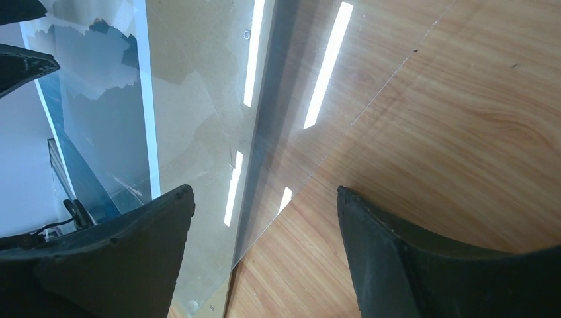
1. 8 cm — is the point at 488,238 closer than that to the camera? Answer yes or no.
No
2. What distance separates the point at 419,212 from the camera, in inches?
5.0 in
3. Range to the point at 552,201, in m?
0.095 m
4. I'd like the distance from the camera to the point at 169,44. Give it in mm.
184 mm
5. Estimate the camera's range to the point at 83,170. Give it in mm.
395 mm
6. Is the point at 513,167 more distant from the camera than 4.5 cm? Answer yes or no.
Yes
